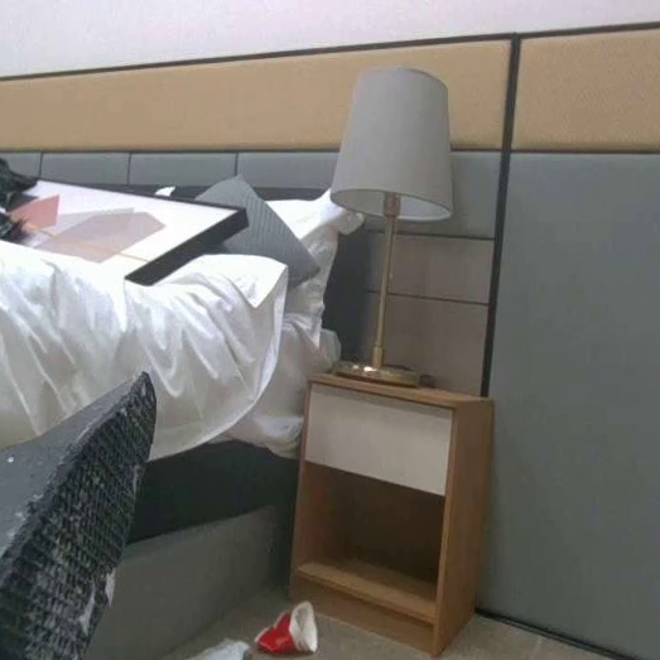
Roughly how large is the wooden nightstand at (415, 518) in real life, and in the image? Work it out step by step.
Physical size ≈ 46.6 cm
Edge pixels: (297, 506), (483, 525)
Size in the image = √((483 − 297)² + (525 − 506)²) = 187 px
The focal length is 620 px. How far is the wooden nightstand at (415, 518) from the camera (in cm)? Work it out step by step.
Distance = focal length × physical size / size in the image = 620 × 46.6 / 187 = 154.5 cm
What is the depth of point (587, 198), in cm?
151.9
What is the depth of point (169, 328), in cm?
108.2
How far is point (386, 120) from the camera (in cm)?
154.6
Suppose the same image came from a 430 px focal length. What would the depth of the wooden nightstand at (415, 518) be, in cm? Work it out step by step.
Distance = focal length × physical size / size in the image = 430 × 46.6 / 187 = 107.2 cm
